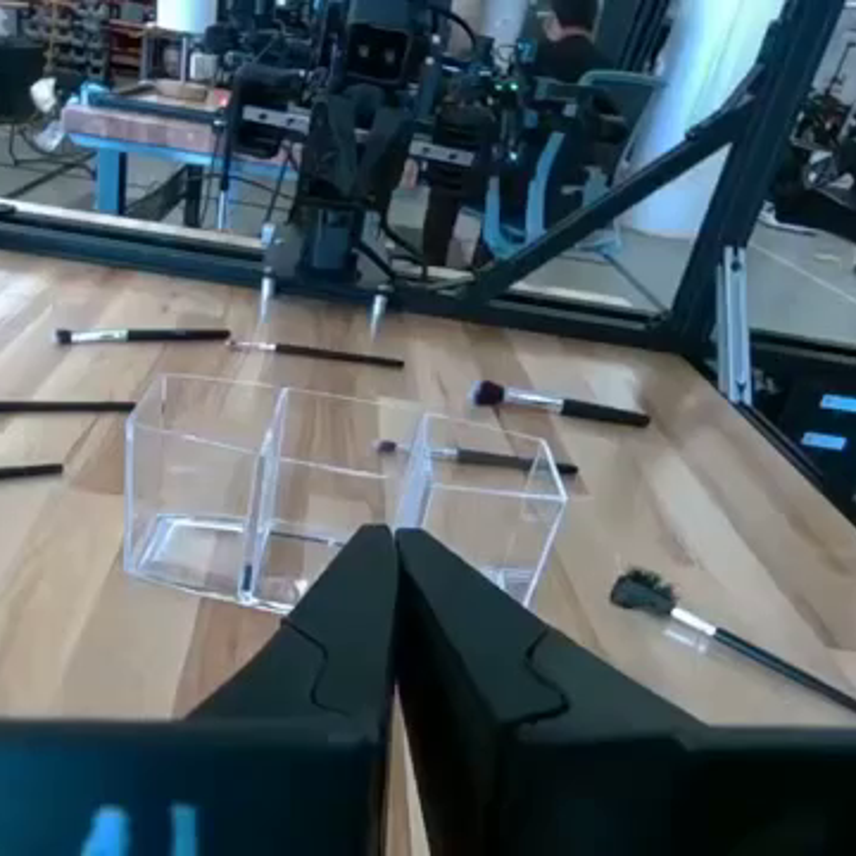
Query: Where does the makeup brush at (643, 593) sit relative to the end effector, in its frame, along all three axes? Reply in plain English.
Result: For the jaws to reach the makeup brush at (643, 593), they need to travel 14.5cm right, 15.1cm down and 24.2cm forward.
